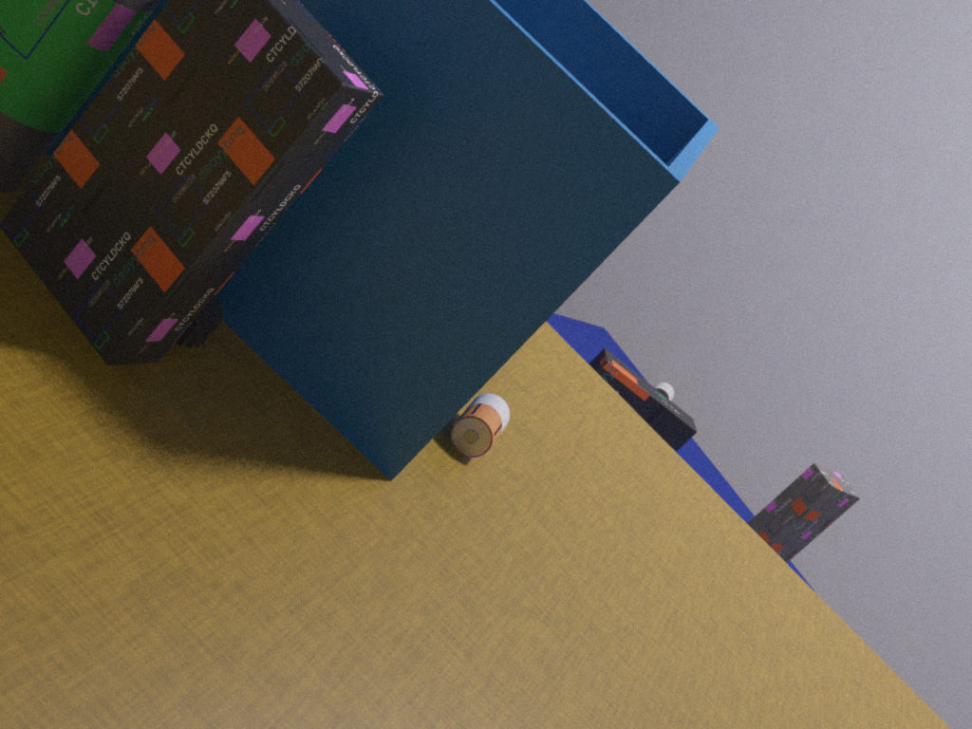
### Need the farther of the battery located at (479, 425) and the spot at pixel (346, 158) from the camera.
It would be the battery located at (479, 425).

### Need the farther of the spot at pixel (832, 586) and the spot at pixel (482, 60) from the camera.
It would be the spot at pixel (832, 586).

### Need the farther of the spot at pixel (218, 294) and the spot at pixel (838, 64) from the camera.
It would be the spot at pixel (838, 64).

